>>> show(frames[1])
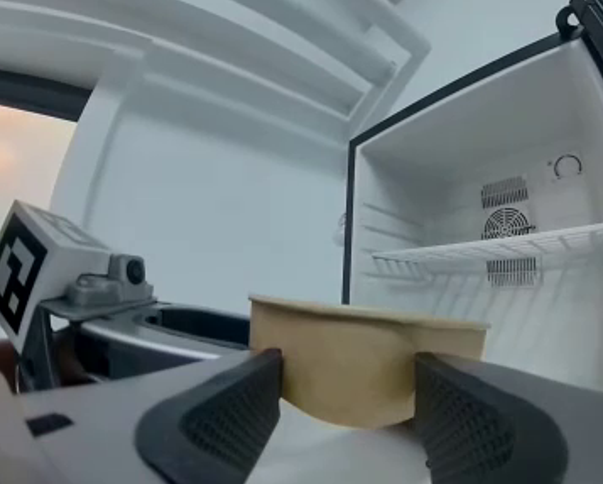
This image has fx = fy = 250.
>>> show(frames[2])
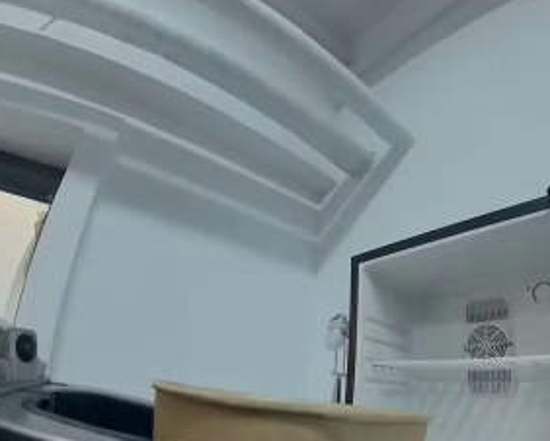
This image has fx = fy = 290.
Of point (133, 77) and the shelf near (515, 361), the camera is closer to the shelf near (515, 361).
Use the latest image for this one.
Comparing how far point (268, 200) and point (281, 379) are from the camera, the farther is point (268, 200).
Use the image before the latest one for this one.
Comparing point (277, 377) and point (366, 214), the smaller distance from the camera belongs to point (277, 377).
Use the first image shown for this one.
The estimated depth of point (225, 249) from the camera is 85.4 cm.
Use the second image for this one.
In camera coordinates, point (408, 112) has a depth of 121.9 cm.
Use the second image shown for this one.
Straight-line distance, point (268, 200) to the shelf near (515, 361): 107.7 cm.
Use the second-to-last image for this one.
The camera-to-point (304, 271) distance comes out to 97.0 cm.
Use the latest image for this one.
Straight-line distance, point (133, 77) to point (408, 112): 106.2 cm.
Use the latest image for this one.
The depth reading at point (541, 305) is 44.1 cm.
